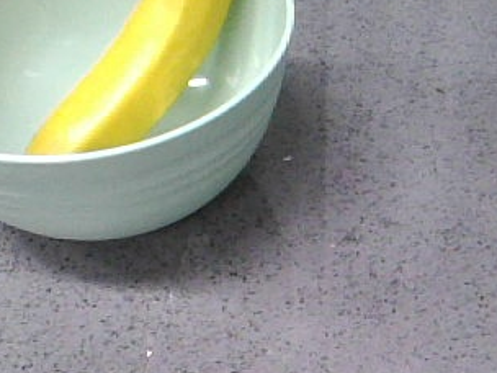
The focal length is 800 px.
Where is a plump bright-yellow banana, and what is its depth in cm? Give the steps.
Location: (144, 71)
Opposite edges: (120, 33), (190, 78)
Apparent size = sqrt((190 - 120)^2 + (78 - 33)^2) = 83 px
Actual size ≈ 4.1 cm
Distance from the camera = focal length * actual size / apparent size = 800 * 4.1 / 83 = 39.5 cm
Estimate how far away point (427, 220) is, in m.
0.417
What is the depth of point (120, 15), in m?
0.462
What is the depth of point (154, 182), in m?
0.336
